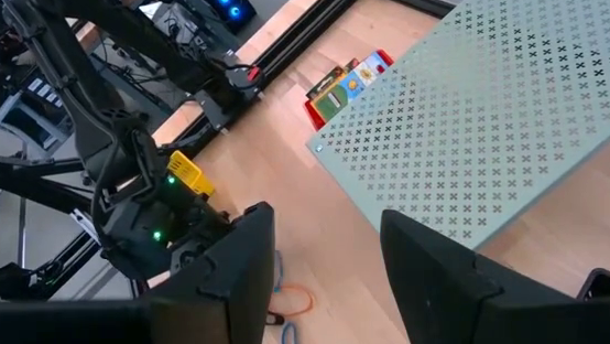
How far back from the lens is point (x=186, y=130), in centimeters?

78.4

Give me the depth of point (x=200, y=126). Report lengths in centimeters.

77.4

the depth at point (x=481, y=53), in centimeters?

36.9

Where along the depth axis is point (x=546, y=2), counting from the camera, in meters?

0.358

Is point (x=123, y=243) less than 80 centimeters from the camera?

Yes

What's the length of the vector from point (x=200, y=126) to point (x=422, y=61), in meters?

0.518

